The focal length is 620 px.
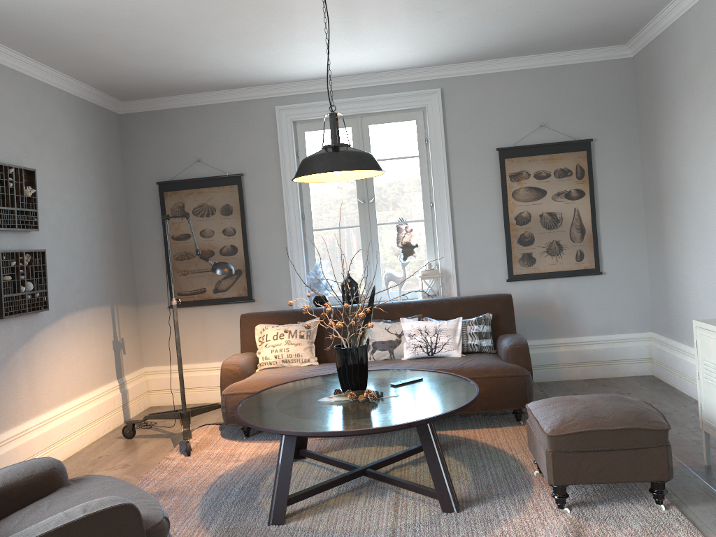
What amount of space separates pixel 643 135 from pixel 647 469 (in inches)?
127

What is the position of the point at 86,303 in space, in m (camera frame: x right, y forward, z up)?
(-2.09, 4.77, -0.30)

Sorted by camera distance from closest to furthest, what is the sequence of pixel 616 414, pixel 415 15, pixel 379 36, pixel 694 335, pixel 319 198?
pixel 616 414 < pixel 694 335 < pixel 415 15 < pixel 379 36 < pixel 319 198

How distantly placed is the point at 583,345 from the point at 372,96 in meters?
2.78

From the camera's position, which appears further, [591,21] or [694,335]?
[591,21]

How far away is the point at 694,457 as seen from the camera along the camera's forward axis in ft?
10.9

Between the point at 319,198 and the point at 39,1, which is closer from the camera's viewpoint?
the point at 39,1

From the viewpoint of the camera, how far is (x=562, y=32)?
4.61m

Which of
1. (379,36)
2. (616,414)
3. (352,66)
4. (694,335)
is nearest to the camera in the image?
(616,414)

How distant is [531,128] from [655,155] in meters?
0.99

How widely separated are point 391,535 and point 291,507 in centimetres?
62

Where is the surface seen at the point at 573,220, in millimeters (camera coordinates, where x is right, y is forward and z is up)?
(1810, 5202, 368)

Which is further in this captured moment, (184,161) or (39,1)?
(184,161)

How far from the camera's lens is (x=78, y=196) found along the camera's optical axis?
4787 millimetres

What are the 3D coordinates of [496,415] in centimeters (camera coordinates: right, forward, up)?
(98, 437, -107)

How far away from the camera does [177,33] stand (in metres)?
3.97

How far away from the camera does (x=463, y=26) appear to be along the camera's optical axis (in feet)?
14.1

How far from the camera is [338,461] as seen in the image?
350 cm

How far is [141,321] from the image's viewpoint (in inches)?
222

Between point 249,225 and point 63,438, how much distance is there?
7.37ft

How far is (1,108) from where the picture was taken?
13.0 feet

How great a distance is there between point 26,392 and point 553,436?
127 inches

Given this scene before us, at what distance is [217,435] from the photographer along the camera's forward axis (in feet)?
14.4
